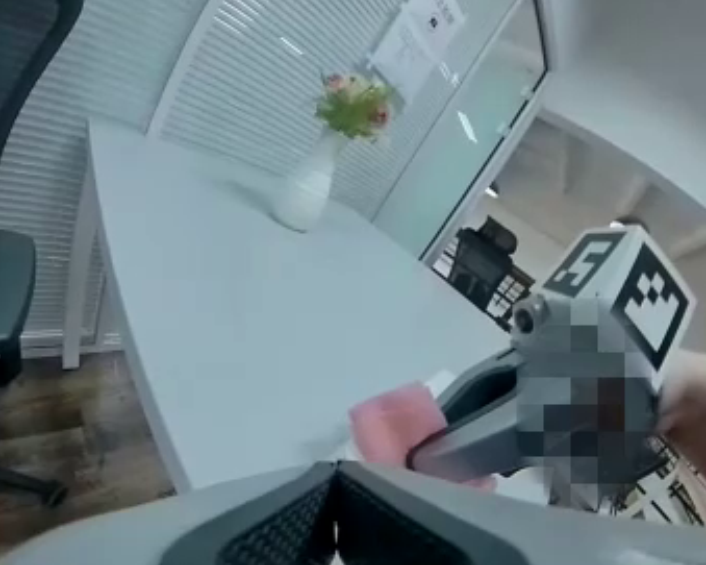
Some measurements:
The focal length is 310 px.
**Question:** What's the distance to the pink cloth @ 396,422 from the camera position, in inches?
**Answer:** 6.7 inches

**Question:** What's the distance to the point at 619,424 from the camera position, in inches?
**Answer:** 5.2 inches

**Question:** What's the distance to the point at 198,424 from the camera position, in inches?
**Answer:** 6.3 inches

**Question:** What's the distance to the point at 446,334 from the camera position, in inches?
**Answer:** 22.2 inches

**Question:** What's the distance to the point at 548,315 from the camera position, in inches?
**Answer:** 7.1 inches

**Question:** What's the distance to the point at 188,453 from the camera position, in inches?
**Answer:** 5.6 inches

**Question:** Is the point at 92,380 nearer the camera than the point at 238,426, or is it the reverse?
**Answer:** the point at 238,426

